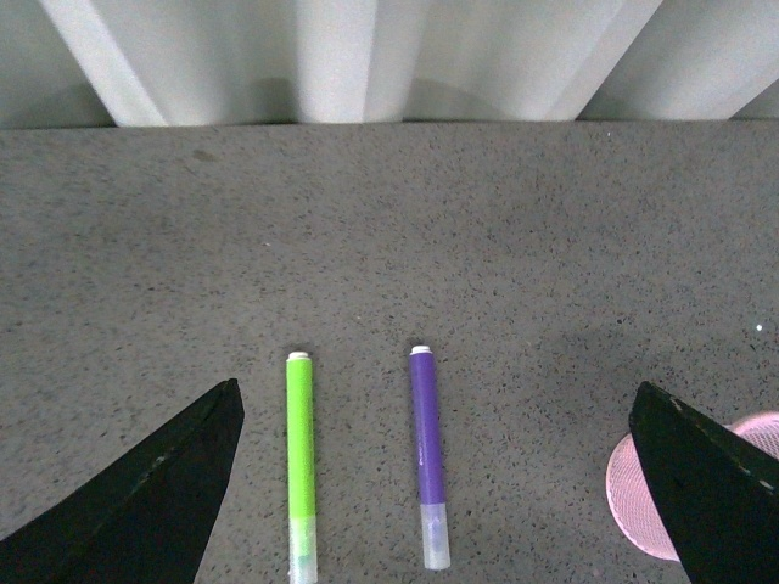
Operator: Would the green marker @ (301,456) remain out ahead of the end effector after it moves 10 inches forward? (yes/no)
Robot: No.
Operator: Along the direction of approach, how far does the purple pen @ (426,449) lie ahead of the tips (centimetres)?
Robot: Approximately 13.8 centimetres.
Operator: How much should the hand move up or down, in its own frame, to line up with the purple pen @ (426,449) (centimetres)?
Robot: 16.3 centimetres down.
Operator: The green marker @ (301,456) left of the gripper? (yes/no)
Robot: Yes.
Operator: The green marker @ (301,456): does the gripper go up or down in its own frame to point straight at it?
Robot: Down.
